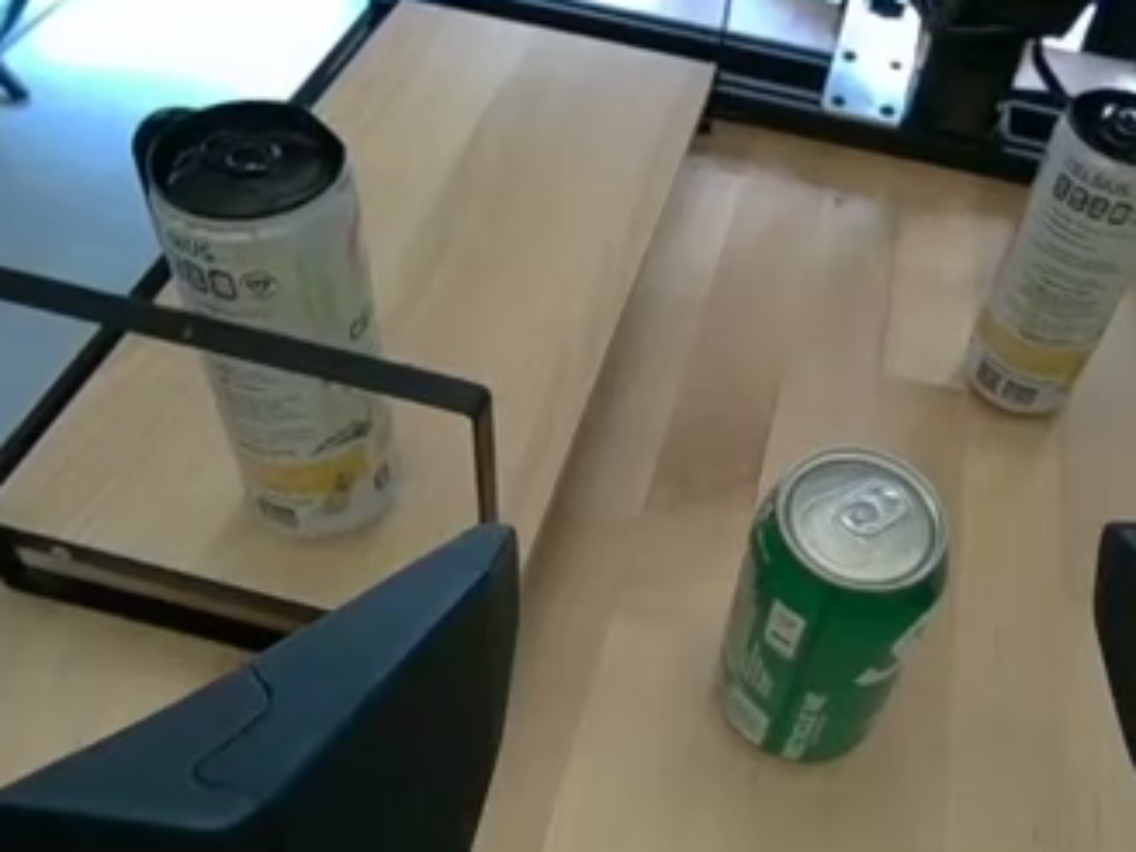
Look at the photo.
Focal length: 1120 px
For the green can at (x=839, y=587) to end up at the white can at (x=1116, y=154), does it shift right or left?
Answer: right
Looking at the frame, which way is the green can at (x=839, y=587) from the white can at (x=1116, y=154), up or down?
Answer: down
Does the green can at (x=839, y=587) come in wider than 98 millimetres? Write 1 for yes and 0 for no.
Answer: 0
